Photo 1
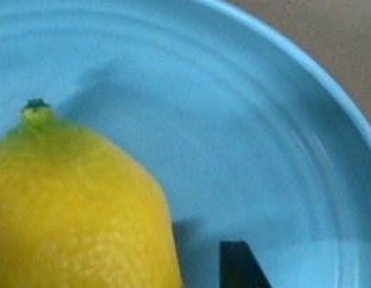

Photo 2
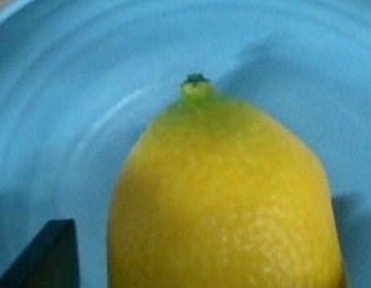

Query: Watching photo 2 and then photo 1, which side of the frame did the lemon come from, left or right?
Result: right
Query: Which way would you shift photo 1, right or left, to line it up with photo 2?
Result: right
